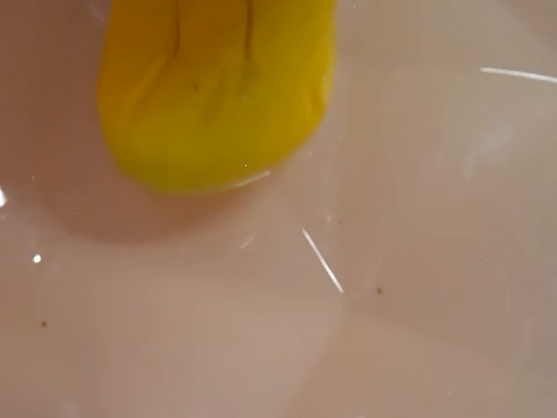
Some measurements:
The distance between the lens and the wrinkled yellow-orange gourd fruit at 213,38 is 87 millimeters.
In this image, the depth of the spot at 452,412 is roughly 106 millimeters.
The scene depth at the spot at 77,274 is 111 millimeters.
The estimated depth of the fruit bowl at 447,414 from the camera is 106 millimeters.
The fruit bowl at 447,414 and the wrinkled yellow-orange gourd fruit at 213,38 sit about 74 millimeters from each other.
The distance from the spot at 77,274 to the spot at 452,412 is 75 millimeters.
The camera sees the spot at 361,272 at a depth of 123 millimeters.
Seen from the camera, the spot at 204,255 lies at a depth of 120 millimeters.
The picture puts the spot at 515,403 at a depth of 106 millimeters.
